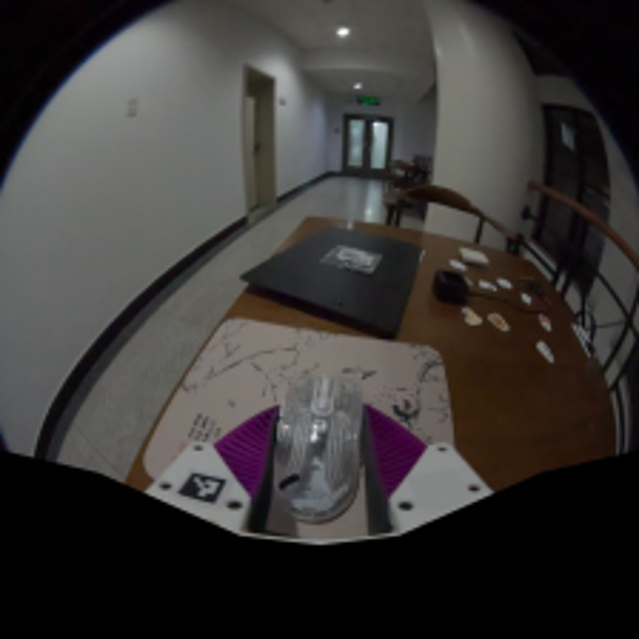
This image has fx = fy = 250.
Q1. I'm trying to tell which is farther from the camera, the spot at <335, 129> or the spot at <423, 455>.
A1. Of the spot at <335, 129> and the spot at <423, 455>, the camera is farther from the spot at <335, 129>.

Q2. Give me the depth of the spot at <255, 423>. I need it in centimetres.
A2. The spot at <255, 423> lies at roughly 12.3 cm from the camera.

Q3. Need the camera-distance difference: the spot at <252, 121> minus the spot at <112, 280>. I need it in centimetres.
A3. The spot at <252, 121> sits deeper in the scene than the spot at <112, 280>, by 125.2 cm.

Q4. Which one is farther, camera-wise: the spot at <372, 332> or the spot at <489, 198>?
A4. Measured from the camera, the farther of the spot at <372, 332> and the spot at <489, 198> is the spot at <489, 198>.

